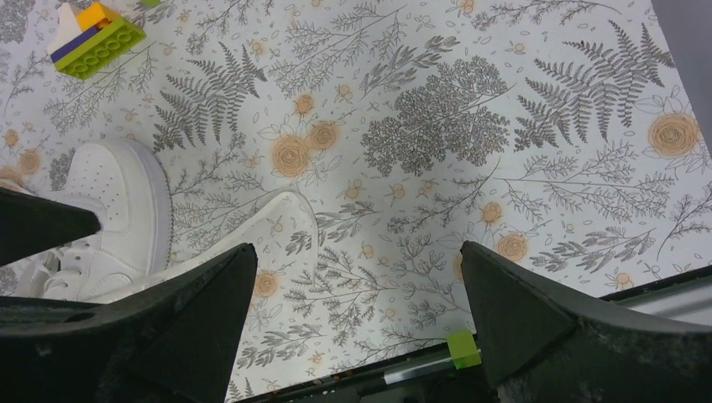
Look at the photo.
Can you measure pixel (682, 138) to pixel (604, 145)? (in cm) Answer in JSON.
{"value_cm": 6.6}

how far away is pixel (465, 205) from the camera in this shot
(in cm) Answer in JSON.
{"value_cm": 36.1}

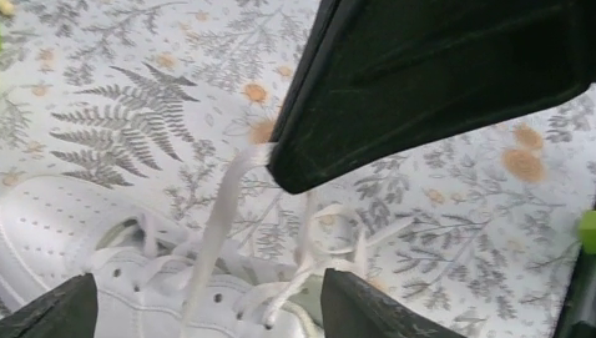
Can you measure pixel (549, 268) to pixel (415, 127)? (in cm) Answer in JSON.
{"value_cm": 32.8}

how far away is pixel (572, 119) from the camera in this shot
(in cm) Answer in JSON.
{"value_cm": 57.2}

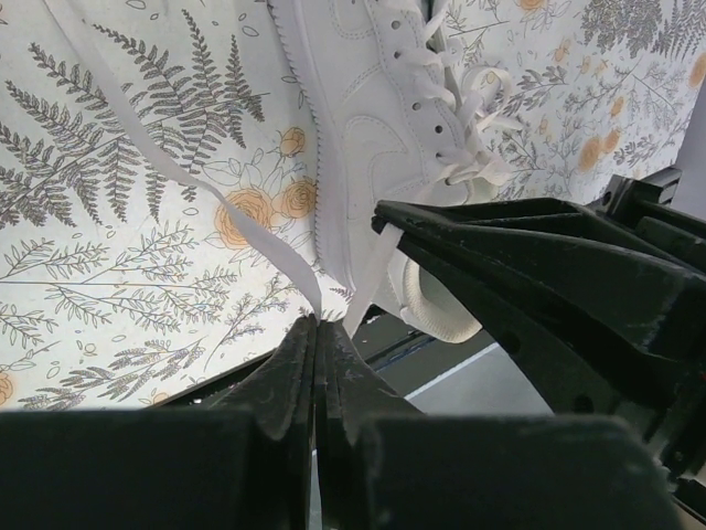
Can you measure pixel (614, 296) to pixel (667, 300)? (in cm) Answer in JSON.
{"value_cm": 1.5}

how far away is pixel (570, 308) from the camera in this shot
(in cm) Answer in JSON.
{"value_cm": 14.8}

